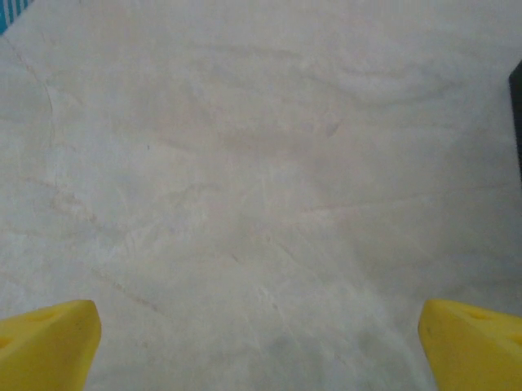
(1) How far must the fingertips go to be at the black box at (518, 106)? Tell me briefly.
Solution: 7 inches away.
